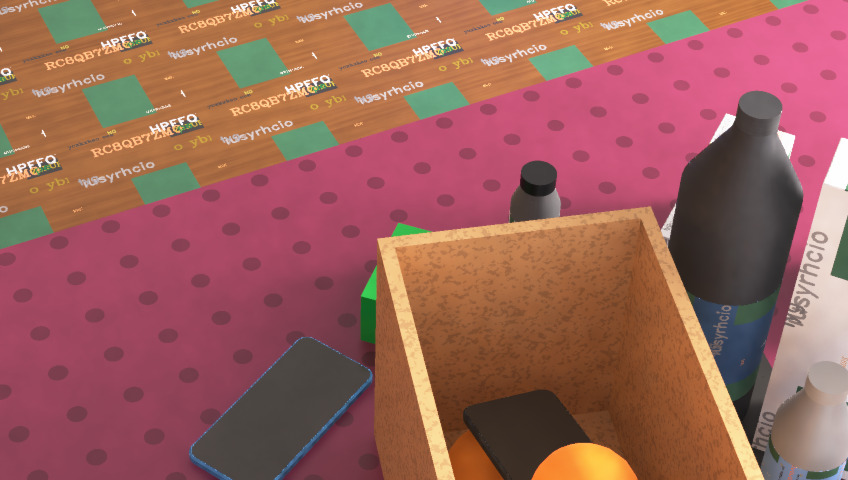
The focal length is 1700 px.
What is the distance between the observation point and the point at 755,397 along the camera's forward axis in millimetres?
1387

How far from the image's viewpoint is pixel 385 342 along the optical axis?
1214mm

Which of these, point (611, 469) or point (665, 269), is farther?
point (665, 269)

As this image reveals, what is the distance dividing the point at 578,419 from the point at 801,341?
0.202 m

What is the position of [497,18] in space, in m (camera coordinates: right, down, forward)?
(0.121, -0.364, 2.789)

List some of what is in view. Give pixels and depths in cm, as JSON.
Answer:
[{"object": "phone", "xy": [282, 414], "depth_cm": 135.0}]

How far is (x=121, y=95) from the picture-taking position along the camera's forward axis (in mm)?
2623

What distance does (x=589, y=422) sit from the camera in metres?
1.360

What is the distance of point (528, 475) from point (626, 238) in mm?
185

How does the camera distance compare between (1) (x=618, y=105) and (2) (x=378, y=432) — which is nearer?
(2) (x=378, y=432)

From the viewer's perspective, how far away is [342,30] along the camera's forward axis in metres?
2.754

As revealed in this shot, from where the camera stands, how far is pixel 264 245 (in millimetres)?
1493

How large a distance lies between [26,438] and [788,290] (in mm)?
654

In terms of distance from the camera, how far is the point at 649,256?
120.5 centimetres

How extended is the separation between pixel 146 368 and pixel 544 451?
1.181ft

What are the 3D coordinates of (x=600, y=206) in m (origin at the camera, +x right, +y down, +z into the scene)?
(0.160, -0.030, 1.541)

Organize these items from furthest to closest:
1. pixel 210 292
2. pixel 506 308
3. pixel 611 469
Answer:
pixel 210 292
pixel 506 308
pixel 611 469

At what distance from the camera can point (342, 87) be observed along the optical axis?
2.653 m
